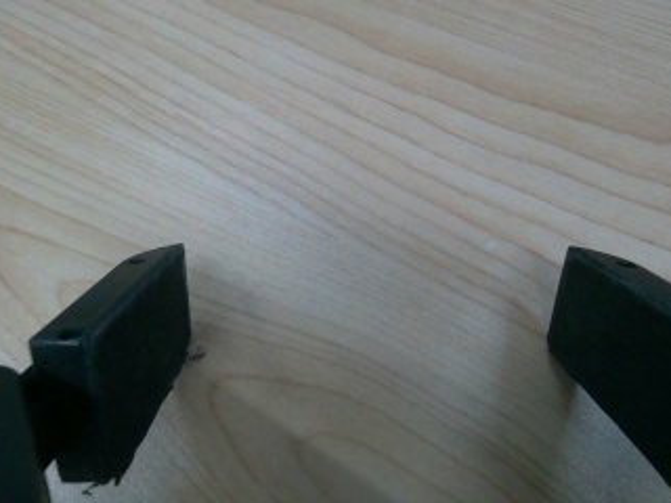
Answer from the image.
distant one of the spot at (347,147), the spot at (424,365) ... The spot at (347,147)
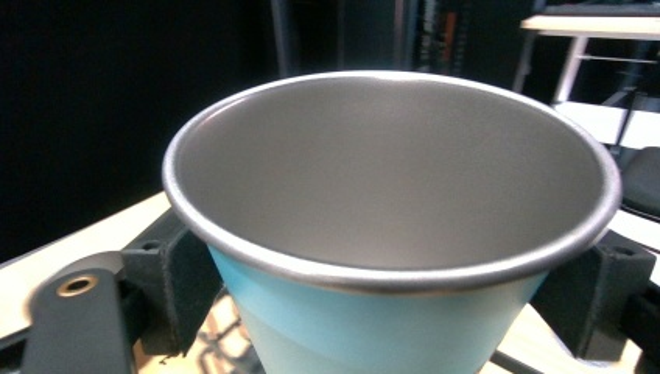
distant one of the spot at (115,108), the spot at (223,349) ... The spot at (115,108)
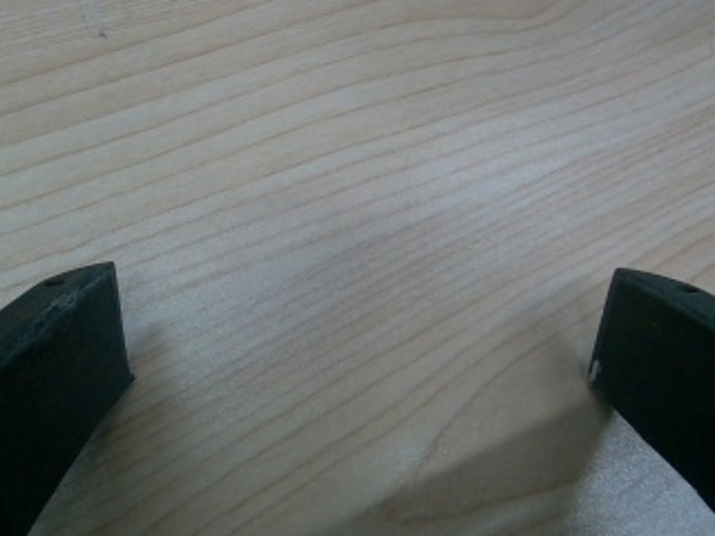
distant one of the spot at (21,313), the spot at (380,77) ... The spot at (380,77)
